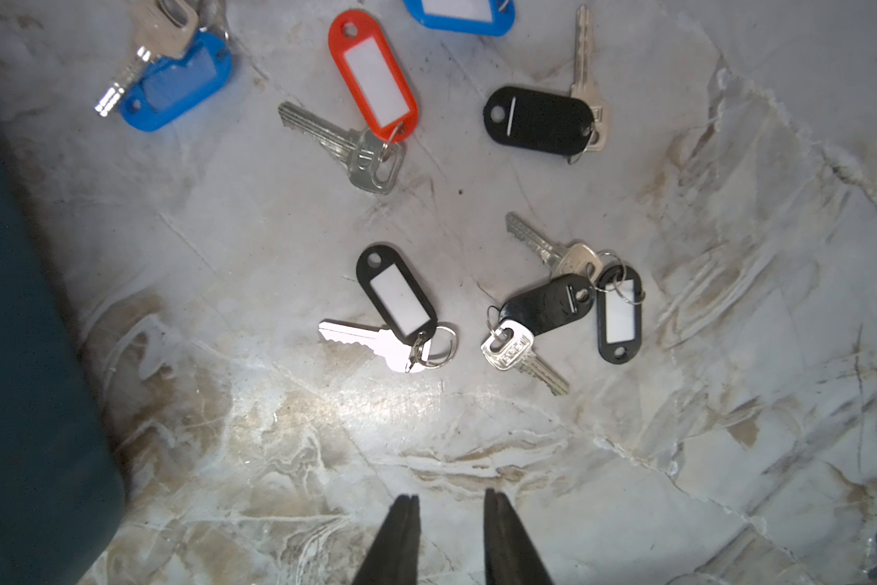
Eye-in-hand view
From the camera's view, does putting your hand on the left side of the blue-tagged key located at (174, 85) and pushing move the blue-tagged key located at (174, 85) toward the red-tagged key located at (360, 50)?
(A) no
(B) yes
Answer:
B
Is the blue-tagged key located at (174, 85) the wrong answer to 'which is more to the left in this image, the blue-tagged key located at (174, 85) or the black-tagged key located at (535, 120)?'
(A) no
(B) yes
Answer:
A
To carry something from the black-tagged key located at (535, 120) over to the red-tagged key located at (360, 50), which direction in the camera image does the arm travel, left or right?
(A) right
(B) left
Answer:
B
